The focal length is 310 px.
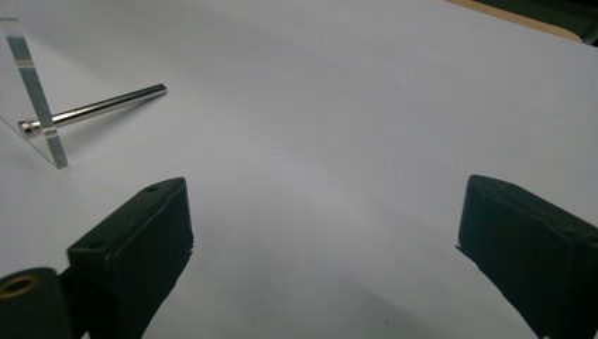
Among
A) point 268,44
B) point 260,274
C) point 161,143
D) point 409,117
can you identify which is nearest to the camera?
point 260,274

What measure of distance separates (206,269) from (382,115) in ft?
0.457

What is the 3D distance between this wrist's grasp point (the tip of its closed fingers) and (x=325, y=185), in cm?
4.1

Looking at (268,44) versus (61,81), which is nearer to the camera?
(61,81)

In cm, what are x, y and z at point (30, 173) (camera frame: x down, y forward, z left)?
(0.2, 13.5, 11.9)

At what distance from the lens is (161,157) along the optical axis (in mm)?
151

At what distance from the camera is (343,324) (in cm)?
11.3

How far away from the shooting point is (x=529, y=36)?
12.05 inches

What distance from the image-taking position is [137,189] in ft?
0.448

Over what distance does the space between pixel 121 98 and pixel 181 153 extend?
0.049m

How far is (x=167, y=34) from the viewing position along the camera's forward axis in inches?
8.83

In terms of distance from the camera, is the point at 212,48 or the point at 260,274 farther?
the point at 212,48

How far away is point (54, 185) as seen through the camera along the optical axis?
0.133 metres

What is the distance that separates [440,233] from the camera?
0.474 ft

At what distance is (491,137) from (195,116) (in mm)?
183

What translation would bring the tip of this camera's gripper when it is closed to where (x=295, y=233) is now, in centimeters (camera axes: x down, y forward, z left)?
(2.2, 2.1, 1.0)

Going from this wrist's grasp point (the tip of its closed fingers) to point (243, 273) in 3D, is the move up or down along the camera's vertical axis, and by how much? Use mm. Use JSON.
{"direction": "down", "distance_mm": 34}

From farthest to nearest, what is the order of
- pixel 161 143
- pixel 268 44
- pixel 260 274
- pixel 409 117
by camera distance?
pixel 268 44
pixel 409 117
pixel 161 143
pixel 260 274

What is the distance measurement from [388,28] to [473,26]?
0.099 metres

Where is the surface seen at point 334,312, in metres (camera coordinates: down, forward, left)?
(0.054, 0.115, -0.014)

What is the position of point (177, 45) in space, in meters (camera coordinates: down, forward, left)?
(-0.087, 0.216, 0.086)

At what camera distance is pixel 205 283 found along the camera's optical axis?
115mm

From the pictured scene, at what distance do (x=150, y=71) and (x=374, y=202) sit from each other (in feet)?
0.522

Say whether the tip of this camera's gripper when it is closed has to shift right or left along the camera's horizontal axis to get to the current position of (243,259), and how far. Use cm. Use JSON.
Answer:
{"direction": "left", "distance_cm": 3.1}

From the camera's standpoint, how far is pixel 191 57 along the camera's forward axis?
0.687ft

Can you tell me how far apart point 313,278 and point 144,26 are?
0.723ft

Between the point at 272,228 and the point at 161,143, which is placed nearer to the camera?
the point at 272,228
